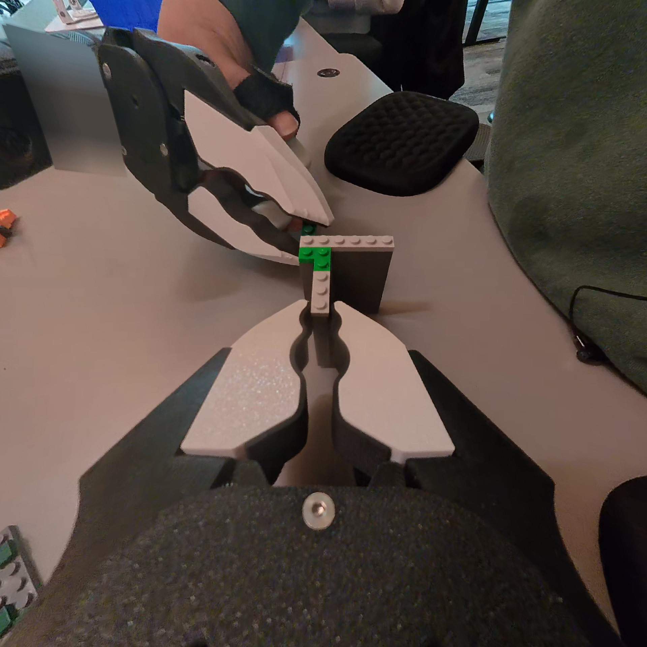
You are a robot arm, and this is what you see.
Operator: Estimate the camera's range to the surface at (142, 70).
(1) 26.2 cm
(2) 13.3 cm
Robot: (2)
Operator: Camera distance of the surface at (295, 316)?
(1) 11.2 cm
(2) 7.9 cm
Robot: (1)
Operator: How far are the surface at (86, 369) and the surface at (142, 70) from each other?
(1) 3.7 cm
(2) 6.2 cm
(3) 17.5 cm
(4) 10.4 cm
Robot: (3)
